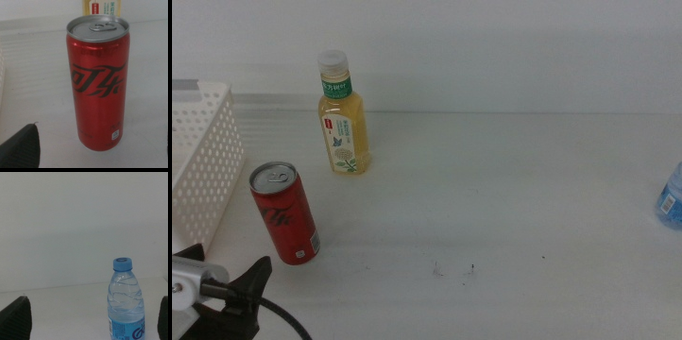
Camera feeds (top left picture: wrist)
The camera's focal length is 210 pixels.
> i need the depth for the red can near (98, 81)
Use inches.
7.3
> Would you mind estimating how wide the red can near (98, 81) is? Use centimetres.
5.3
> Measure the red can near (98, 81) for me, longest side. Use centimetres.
15.1
